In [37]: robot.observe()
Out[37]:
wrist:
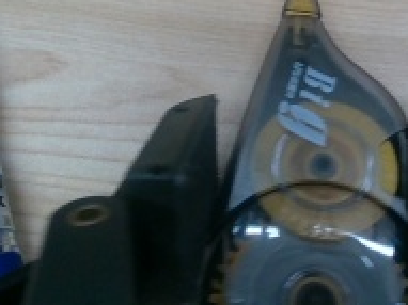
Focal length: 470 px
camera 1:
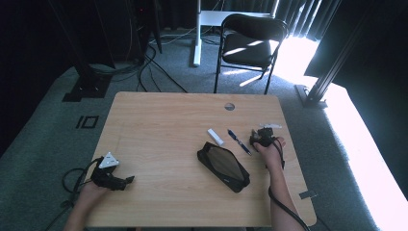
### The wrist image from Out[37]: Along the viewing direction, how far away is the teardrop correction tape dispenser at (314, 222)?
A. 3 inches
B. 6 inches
A

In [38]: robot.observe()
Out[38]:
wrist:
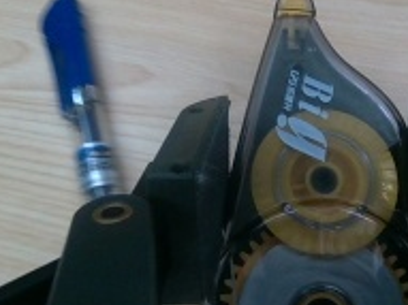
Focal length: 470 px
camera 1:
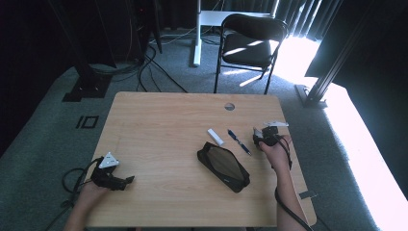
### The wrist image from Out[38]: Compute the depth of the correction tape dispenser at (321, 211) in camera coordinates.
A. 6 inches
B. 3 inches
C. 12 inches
B

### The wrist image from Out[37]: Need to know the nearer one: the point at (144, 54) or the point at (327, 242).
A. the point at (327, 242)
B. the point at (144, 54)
A

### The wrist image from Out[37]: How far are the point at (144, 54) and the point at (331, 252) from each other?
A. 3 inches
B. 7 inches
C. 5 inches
A

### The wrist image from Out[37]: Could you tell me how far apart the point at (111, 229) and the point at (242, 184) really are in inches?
1 inch

